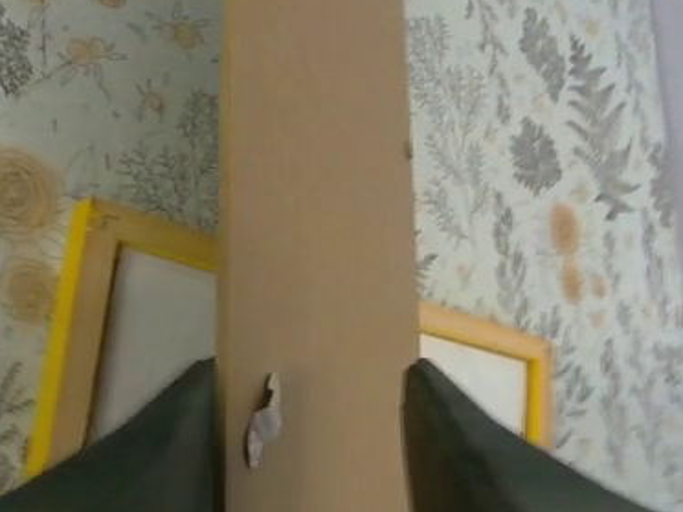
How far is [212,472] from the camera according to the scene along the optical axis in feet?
0.404

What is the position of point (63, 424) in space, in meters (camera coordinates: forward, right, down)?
(0.326, -0.117, 0.071)

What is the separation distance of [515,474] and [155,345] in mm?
298

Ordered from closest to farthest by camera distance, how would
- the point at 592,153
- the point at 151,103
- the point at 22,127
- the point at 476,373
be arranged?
1. the point at 22,127
2. the point at 151,103
3. the point at 476,373
4. the point at 592,153

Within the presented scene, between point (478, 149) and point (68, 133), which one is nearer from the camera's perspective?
point (68, 133)

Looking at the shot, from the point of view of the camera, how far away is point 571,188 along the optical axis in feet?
2.052

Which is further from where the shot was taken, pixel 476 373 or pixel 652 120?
pixel 652 120

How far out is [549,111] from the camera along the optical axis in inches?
24.45

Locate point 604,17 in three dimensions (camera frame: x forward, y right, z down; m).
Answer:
(0.702, 0.228, -0.207)

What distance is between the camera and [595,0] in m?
0.694

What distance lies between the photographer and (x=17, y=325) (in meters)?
0.329

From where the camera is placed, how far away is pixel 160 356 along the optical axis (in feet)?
1.205

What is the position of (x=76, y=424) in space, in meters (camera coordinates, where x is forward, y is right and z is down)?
(0.330, -0.112, 0.071)

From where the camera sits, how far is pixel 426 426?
0.110 meters

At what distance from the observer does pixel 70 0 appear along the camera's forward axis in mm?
369

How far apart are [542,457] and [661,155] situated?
699 millimetres

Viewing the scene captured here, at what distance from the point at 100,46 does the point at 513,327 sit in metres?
0.325

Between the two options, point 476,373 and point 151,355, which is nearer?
point 151,355

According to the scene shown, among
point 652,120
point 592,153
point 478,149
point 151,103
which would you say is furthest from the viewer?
point 652,120

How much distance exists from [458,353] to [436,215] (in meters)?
0.089

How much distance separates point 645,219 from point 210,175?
0.438 meters

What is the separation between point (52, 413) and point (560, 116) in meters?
0.458

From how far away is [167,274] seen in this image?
376 mm
